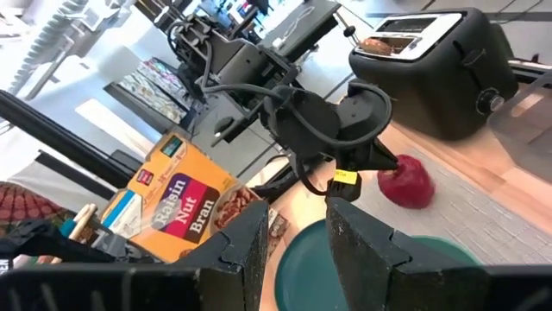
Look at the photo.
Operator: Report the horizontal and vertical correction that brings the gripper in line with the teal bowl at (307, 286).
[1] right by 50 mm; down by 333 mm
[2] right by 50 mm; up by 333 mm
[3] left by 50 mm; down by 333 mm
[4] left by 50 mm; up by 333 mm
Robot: 1
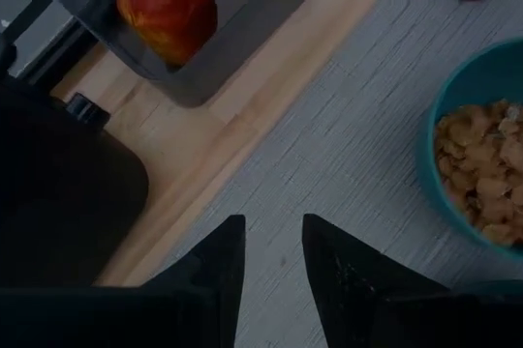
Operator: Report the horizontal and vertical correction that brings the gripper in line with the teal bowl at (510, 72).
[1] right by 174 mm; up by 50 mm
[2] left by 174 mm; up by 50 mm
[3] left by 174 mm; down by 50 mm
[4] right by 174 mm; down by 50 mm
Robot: 1
